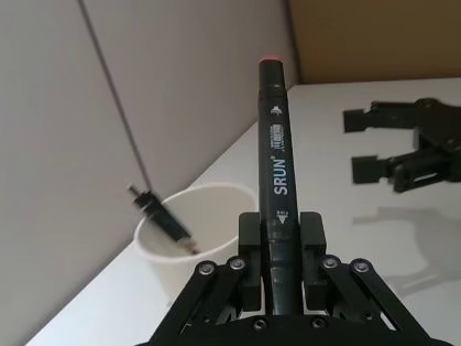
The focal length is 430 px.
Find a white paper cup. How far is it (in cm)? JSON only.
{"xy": [207, 208], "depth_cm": 34.4}
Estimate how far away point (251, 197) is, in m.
0.312
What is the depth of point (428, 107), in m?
0.338
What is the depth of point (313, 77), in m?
0.874
